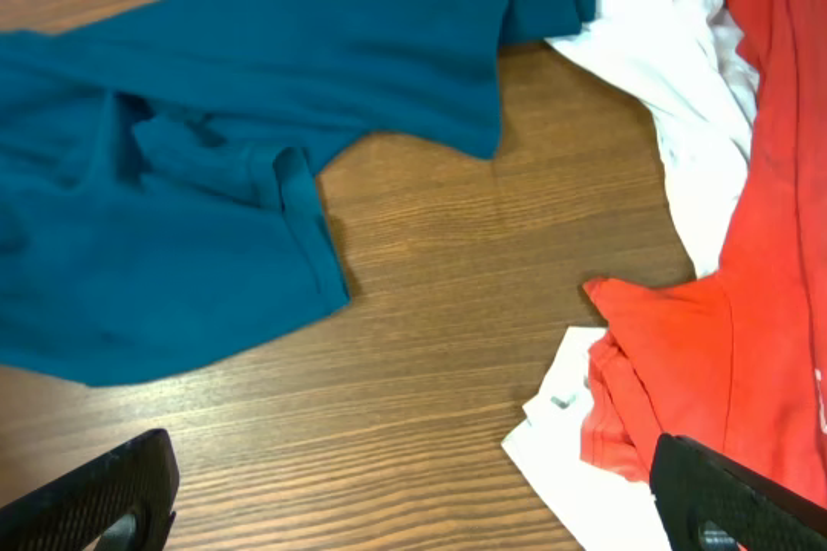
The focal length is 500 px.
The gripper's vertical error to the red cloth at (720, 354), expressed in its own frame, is 4.6 in down.
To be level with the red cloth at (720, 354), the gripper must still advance 8.3 in.
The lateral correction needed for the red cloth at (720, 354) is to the right.
